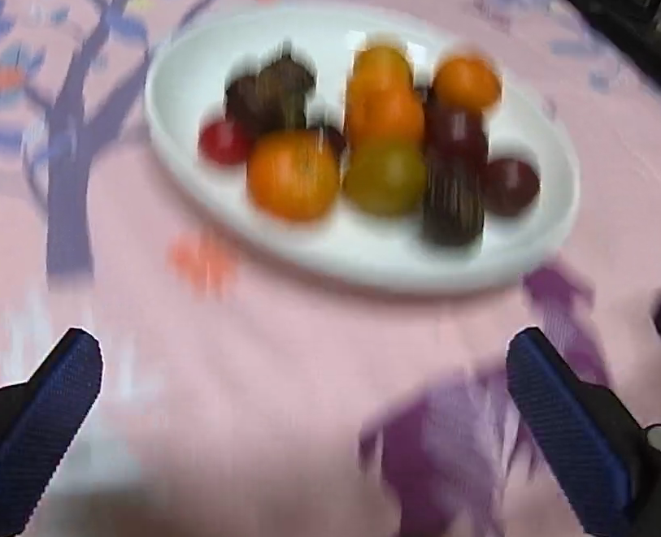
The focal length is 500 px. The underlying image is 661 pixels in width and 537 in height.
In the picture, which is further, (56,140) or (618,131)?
(618,131)

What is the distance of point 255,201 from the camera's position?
0.22 m

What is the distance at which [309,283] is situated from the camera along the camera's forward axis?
222 mm

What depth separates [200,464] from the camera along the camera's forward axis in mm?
165

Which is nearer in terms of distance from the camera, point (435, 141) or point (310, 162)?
point (310, 162)

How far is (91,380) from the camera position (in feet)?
0.35

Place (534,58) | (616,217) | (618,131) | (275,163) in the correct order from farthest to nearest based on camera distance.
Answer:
(534,58)
(618,131)
(616,217)
(275,163)

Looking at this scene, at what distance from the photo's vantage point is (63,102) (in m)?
0.26

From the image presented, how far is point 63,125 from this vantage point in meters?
0.25

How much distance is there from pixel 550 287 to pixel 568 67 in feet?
0.96

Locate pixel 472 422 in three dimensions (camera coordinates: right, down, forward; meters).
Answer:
(0.059, 0.065, 0.197)

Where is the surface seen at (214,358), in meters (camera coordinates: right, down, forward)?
(-0.045, 0.036, 0.191)

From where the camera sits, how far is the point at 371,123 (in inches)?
9.76

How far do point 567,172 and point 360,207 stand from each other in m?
0.13

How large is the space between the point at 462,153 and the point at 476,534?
0.621 ft

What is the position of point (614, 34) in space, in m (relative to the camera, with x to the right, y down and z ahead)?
(0.706, -0.539, 0.979)

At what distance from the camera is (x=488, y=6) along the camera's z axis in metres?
0.51

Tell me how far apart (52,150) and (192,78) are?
95 millimetres

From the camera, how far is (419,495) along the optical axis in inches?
6.88

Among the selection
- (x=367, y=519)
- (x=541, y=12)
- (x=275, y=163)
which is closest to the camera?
(x=367, y=519)

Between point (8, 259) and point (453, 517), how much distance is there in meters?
0.21

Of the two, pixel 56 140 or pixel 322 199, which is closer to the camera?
pixel 322 199

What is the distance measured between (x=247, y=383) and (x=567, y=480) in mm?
129
